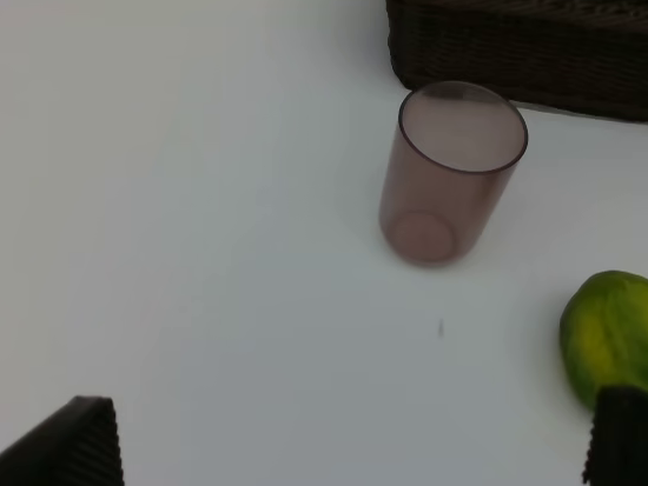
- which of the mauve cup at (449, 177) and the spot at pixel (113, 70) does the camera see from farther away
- The spot at pixel (113, 70).
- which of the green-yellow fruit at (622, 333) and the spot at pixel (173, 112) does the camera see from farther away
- The spot at pixel (173, 112).
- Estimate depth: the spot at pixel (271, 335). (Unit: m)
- 0.398 meters.
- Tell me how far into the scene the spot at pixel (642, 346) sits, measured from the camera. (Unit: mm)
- 354 millimeters.
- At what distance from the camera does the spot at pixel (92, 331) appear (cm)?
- 39.0 centimeters.
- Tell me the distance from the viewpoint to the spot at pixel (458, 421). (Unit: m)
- 0.377 meters.
